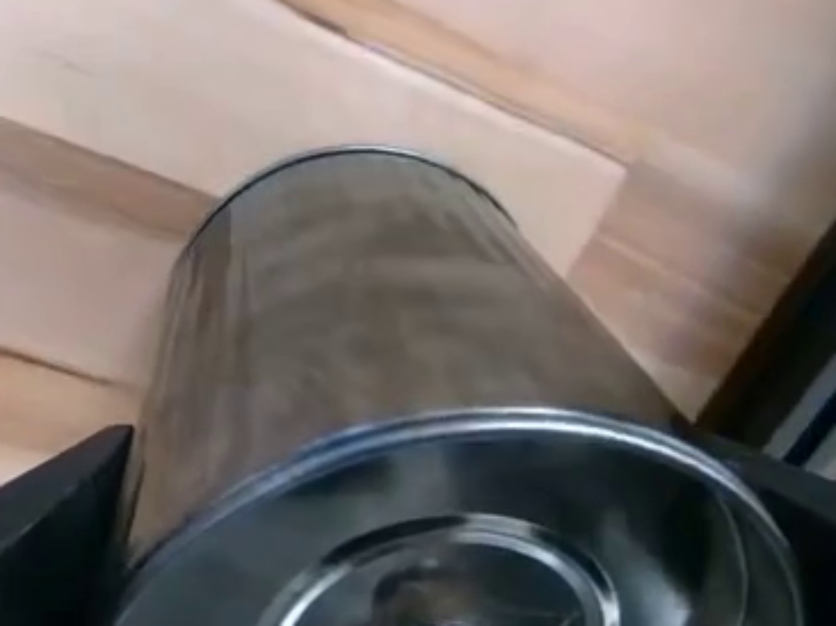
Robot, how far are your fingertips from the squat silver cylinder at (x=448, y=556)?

~0.029 m

